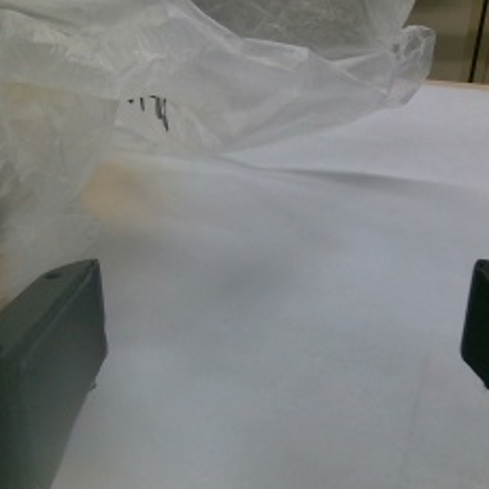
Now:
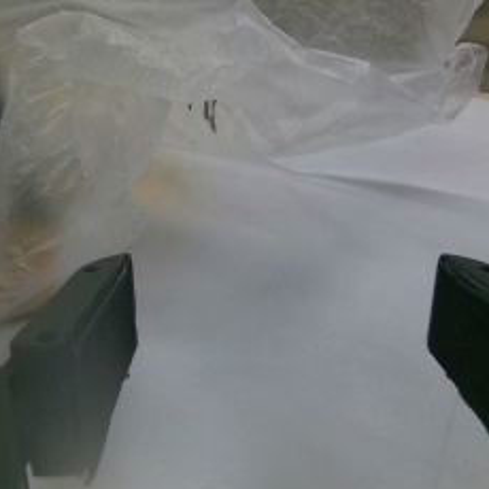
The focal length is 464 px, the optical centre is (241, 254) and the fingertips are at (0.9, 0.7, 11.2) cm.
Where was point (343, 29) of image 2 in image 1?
[285, 16]
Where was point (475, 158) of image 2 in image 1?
[432, 144]
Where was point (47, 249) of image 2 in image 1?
out of view
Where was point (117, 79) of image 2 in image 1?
[47, 79]
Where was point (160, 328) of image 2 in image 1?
[128, 335]
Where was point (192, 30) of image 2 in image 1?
[124, 25]
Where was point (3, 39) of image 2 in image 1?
out of view
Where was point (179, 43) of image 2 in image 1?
[111, 39]
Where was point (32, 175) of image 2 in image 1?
out of view
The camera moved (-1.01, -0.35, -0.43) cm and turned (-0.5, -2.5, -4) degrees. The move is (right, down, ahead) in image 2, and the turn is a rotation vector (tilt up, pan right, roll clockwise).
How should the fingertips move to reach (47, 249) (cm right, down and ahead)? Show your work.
Same point in image 1: out of view, so can't triangulate
Estimated depth ~ 18.4 cm
Right of the camera = (x - centre x) * depth / focal length = (47 - 241) * 18.4 / 464 = -7.7 cm
Down from the camera = (y - centre y) * depth / focal length = (249 - 254) * 18.4 / 464 = -0.2 cm
Offset = (right, down, depth) - fingertips = (-7.7, -0.2, 18.4) - (0.9, 0.7, 11.2) = (-8.6, -0.9, 7.2) cm
If I closed now, would that point be between the fingertips? no
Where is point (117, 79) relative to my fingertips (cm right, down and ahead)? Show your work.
Same point in image 1: (47, 79)
Lens distortion: small
Corrected for the turn = (47, 79) rotated by (0.5, 2.5, 4) degrees = (82, 65)
Disparity in x = 82 - 117 = -35 px
Pixels from centre = 82 - 241 = -159 px
Depth = (focal length * move right - pixels from centre * move ahead) / disparity = (464 * (-1.01) - (-159) * (-0.43)) / (-35) = (-468.64 - 68.37) / (-35) = -537.01 / (-35) = 15.3 cm
Right of the camera = (x - centre x) * depth / focal length = (117 - 241) * 15.3 / 464 = -4.1 cm
Down from the camera = (y - centre y) * depth / focal length = (79 - 254) * 15.3 / 464 = -5.8 cm
Offset = (right, down, depth) - fingertips = (-4.1, -5.8, 15.3) - (0.9, 0.7, 11.2) = (-5.0, -6.5, 4.1) cm
If I closed now, would that point be between the fingertips? no
